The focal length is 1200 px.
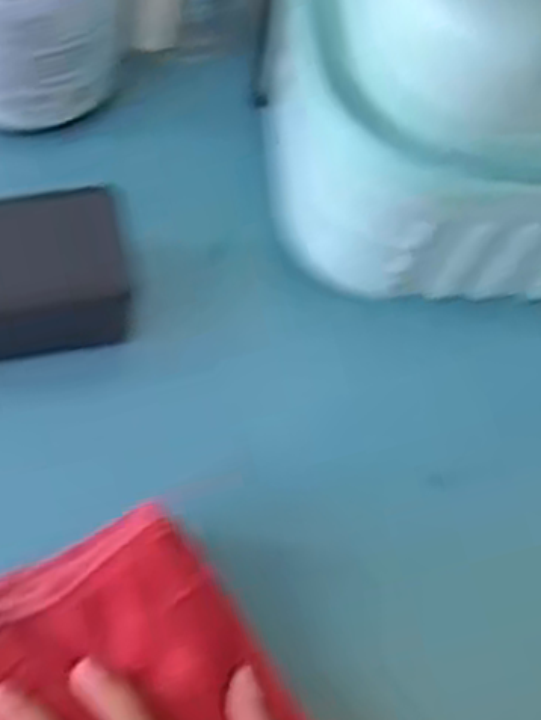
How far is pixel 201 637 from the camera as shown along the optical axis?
443 millimetres

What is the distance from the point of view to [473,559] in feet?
2.11

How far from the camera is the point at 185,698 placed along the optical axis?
0.44 metres

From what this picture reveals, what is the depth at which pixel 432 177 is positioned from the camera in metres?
0.43

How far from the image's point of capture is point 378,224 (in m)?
0.47

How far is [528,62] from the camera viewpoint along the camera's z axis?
380 millimetres

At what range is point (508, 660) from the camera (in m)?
0.63

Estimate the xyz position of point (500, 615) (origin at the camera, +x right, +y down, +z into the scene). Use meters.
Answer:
(0.114, 0.128, 0.632)

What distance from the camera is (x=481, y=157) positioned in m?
0.41

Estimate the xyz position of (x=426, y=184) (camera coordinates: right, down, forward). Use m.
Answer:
(0.055, -0.063, 0.437)

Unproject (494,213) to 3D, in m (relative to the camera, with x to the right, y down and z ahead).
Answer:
(0.081, -0.054, 0.450)

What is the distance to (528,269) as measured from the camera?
0.49 metres
